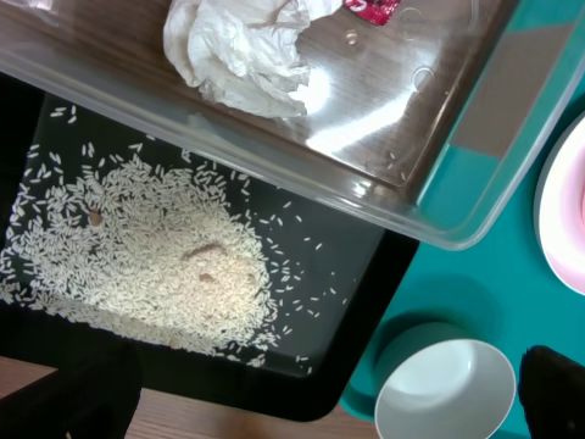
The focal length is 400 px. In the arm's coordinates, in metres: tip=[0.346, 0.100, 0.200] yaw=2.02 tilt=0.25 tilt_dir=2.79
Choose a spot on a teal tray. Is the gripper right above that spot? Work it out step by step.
Teal tray: pixel (486, 287)
Where the gripper would land: (280, 189)
Offset right in the image ≈ 0.177 m
Offset up in the image ≈ -0.091 m
Image right, in the arm's axes = (cos(yaw), sin(yaw)) = (cos(2.02), sin(2.02)) = (-0.434, 0.901)
Image up, in the arm's axes = (-sin(yaw), cos(yaw)) = (-0.901, -0.434)
Move = offset right × image right + offset up × image up = 0.177 × (-0.434, 0.901) + (-0.091) × (-0.901, -0.434) = (0.005, 0.199) m
New position = tip + move = (0.346, 0.100) + (0.005, 0.199) = (0.351, 0.299) m
Length of the move = √(0.005² + 0.199²) = 0.199 m
Lined up (within 0.02 m)? 0.199 ≥ 0.02, so no
